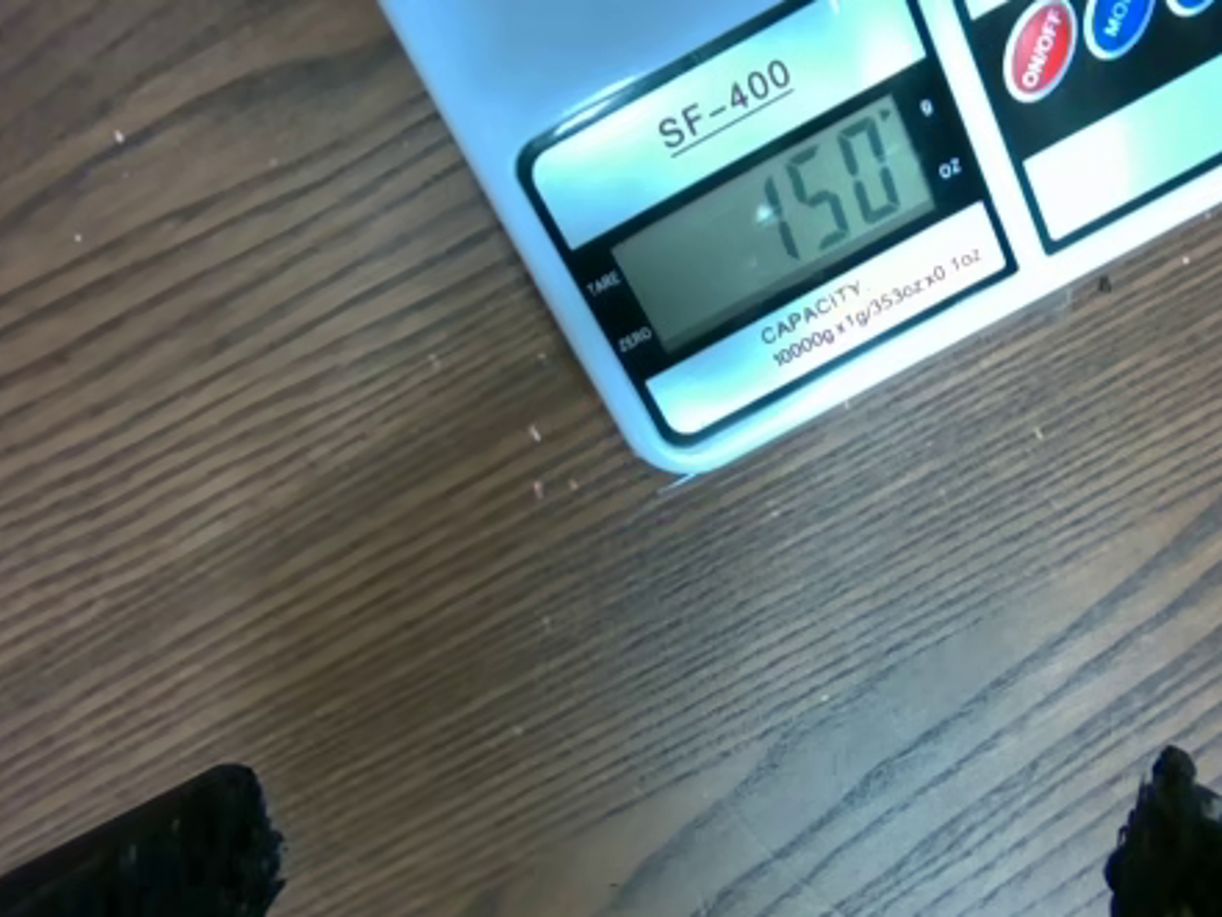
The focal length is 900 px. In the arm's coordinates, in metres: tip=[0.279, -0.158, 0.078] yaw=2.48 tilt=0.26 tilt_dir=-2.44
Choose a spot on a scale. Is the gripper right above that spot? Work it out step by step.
Scale: at (802, 181)
Where the gripper would land: (687, 582)
Offset right in the image ~ 0.018 m
Offset up in the image ~ 0.075 m
Image right, in the arm's axes = (cos(yaw), sin(yaw)) = (cos(2.48), sin(2.48)) = (-0.789, 0.614)
Image up, in the arm's axes = (-sin(yaw), cos(yaw)) = (-0.614, -0.789)
Move = offset right * image right + offset up * image up = 0.018 * (-0.789, 0.614) + 0.075 * (-0.614, -0.789) = (-0.060, -0.048) m
Goal = tip + move = (0.279, -0.158) + (-0.060, -0.048) = (0.219, -0.206) m
Length of the move = sqrt((-0.060)**2 + (-0.048)**2) = 0.077 m
Lined up (within 0.02 m)? 0.077 >= 0.02, so no
